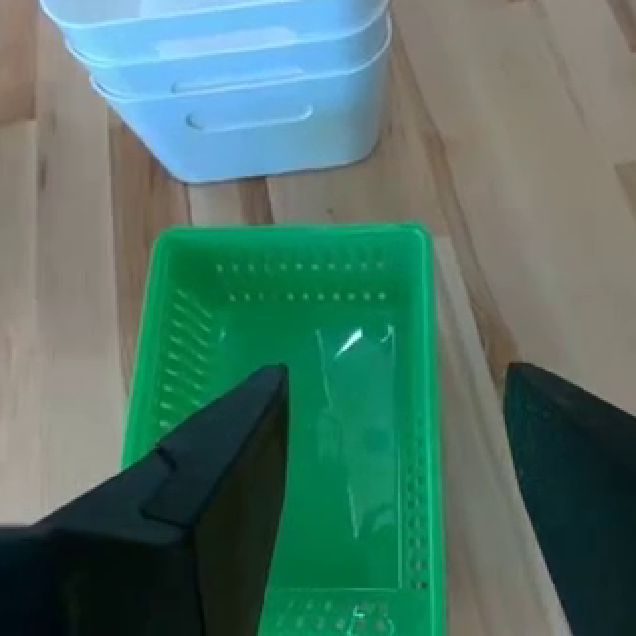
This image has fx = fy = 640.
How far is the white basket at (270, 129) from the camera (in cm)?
31.0
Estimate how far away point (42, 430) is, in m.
0.308
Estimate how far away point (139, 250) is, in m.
0.342
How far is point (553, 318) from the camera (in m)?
0.308
